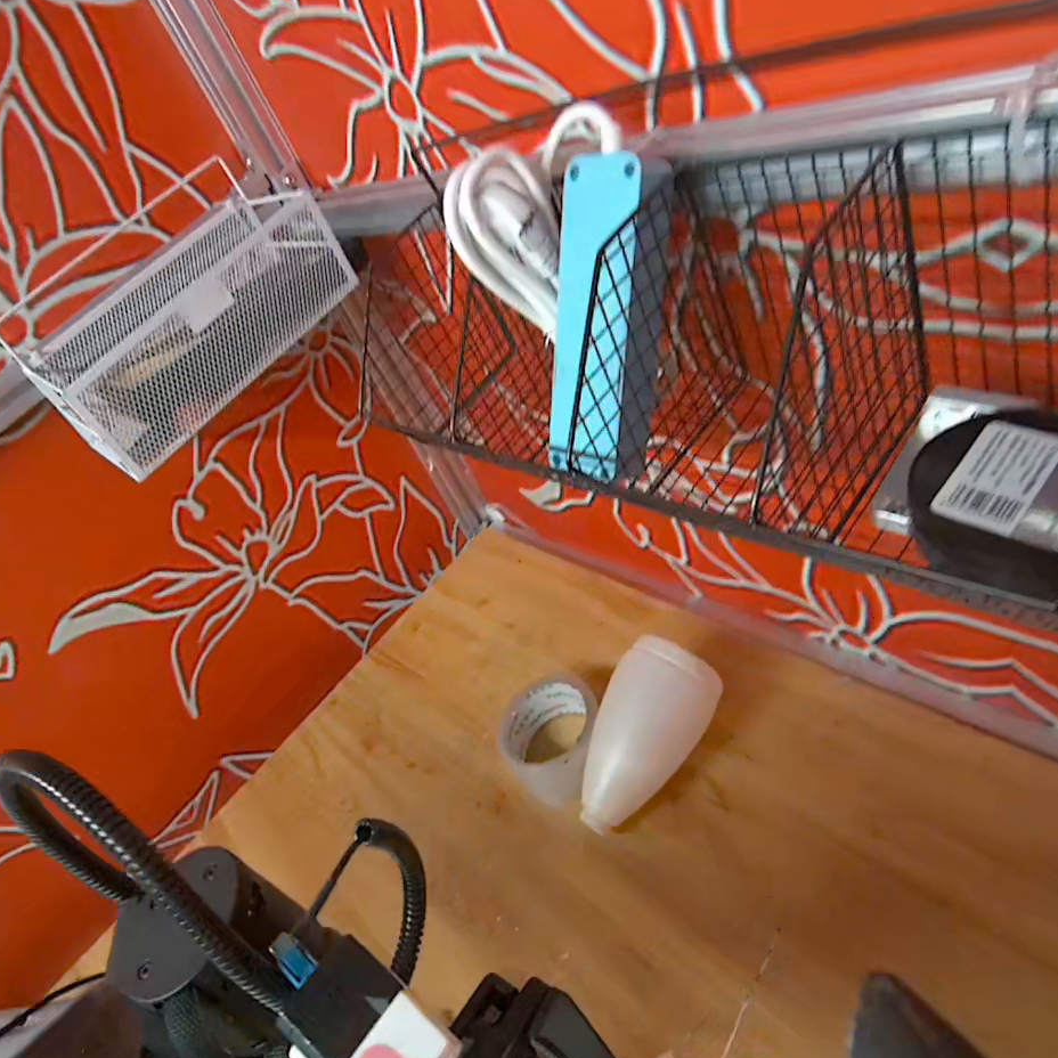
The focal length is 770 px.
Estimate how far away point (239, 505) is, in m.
0.820
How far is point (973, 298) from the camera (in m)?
0.369
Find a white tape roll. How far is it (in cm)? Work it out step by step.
Pixel: (560, 696)
Opposite edges: (534, 795), (556, 676)
Size in pixels = √((556 - 534)² + (795 - 676)²) = 121 px
Real size ≈ 10.1 cm
Depth = focal length × real size / size in pixels = 770 × 10.1 / 121 = 64.3 cm
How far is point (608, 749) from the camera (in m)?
0.586
